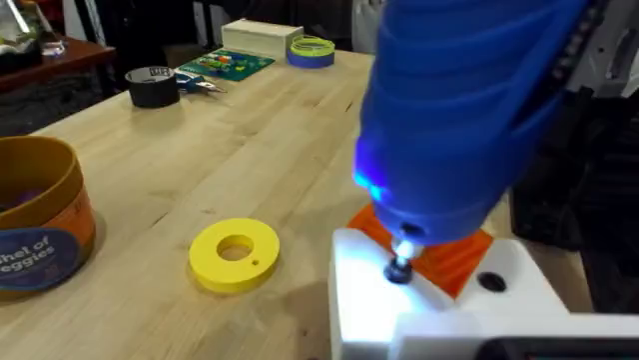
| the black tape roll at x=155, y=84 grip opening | 0.082 metres |
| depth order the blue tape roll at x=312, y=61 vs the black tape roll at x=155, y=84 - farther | The blue tape roll |
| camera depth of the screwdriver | 0.102 metres |
